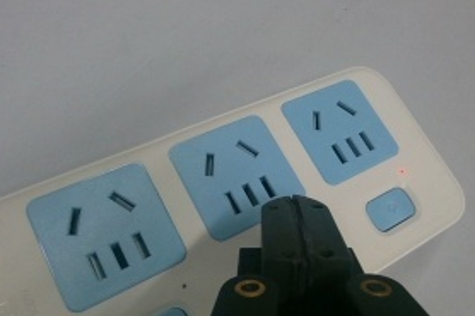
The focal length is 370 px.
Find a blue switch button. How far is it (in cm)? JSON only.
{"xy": [390, 209], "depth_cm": 12.6}
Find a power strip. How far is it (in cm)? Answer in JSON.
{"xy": [93, 260], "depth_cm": 10.1}
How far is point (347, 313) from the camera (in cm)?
7.2
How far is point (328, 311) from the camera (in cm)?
7.9
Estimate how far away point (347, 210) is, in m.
0.12
